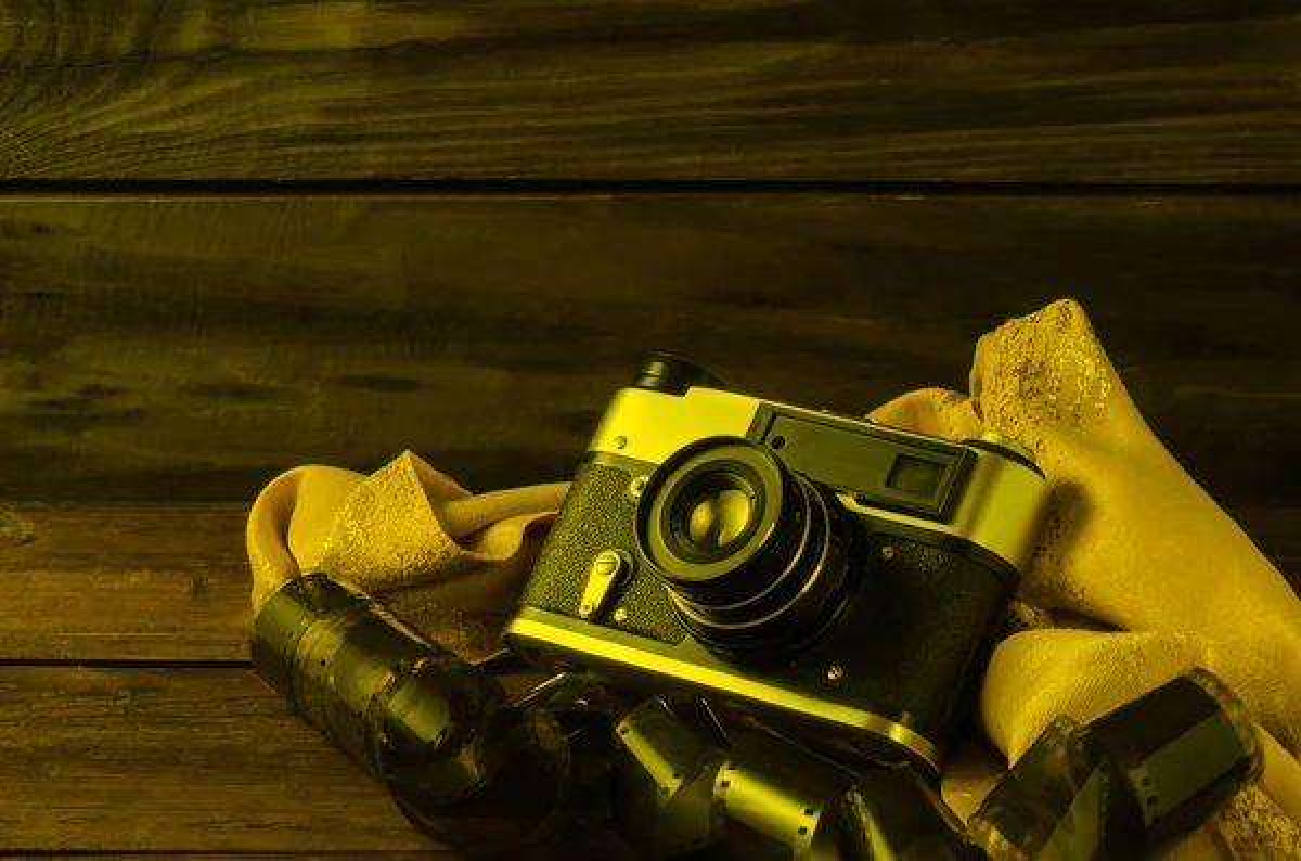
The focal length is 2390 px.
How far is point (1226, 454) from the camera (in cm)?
86.6
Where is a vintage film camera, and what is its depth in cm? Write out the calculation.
Pixel: (783, 562)
Endpoints: (549, 536), (1013, 588)
Apparent span = sqrt((1013 - 549)**2 + (588 - 536)**2) = 467 px
Actual span ~ 12.9 cm
Distance from the camera = focal length * actual span / apparent span = 2390 * 12.9 / 467 = 66.0 cm
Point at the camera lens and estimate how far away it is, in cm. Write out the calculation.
Pixel: (744, 545)
Endpoints: (664, 463), (825, 625)
Apparent span = sqrt((825 - 664)**2 + (625 - 463)**2) = 228 px
Actual span ~ 6.2 cm
Distance from the camera = focal length * actual span / apparent span = 2390 * 6.2 / 228 = 65.0 cm
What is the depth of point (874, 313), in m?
0.871
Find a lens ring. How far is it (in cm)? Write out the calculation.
Pixel: (768, 588)
Endpoints: (699, 623), (831, 551)
Apparent span = sqrt((831 - 699)**2 + (623 - 551)**2) = 150 px
Actual span ~ 4.0 cm
Distance from the camera = focal length * actual span / apparent span = 2390 * 4.0 / 150 = 63.7 cm
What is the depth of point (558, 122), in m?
0.867
